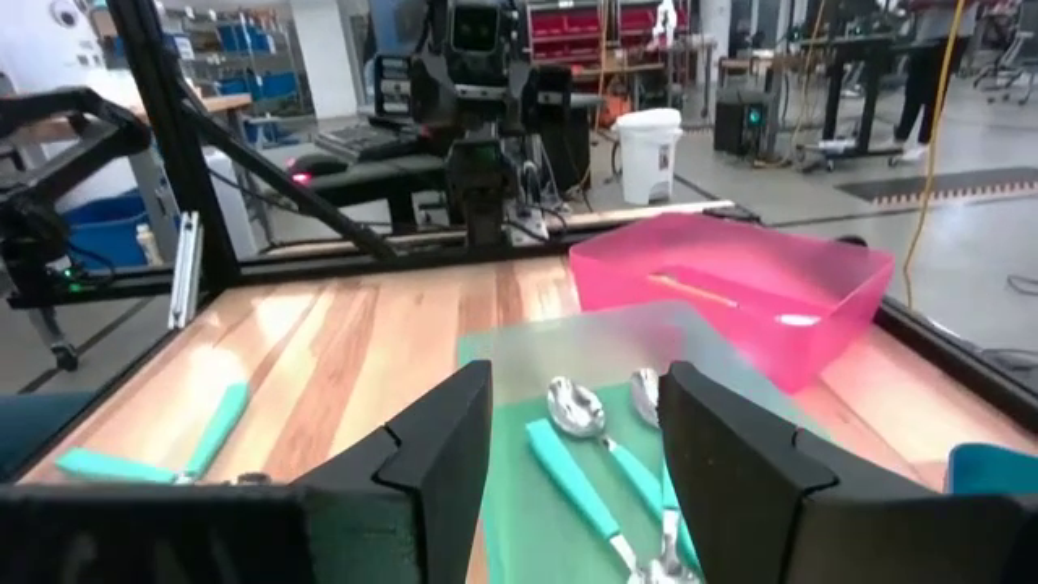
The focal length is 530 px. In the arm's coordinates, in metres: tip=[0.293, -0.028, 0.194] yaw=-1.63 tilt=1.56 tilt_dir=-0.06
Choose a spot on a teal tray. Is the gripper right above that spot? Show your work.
Teal tray: pixel (527, 521)
Spot straight below the gripper: below the picture
Offset right in the picture ≈ -0.024 m
Offset up in the picture ≈ 0.156 m
Picture right, in the arm's axes = (cos(yaw), sin(yaw)) = (cos(-1.63), sin(-1.63)) = (-0.059, -0.998)
Picture up, in the arm's axes = (-sin(yaw), cos(yaw)) = (0.998, -0.059)
Move = offset right × picture right + offset up × picture up = -0.024 × (-0.059, -0.998) + 0.156 × (0.998, -0.059) = (0.157, 0.015) m
Target = tip + move = (0.293, -0.028) + (0.157, 0.015) = (0.450, -0.013) m
Length of the move = √(0.157² + 0.015²) = 0.158 m
Lined up (within 0.02 m)? 0.158 ≥ 0.02, so no
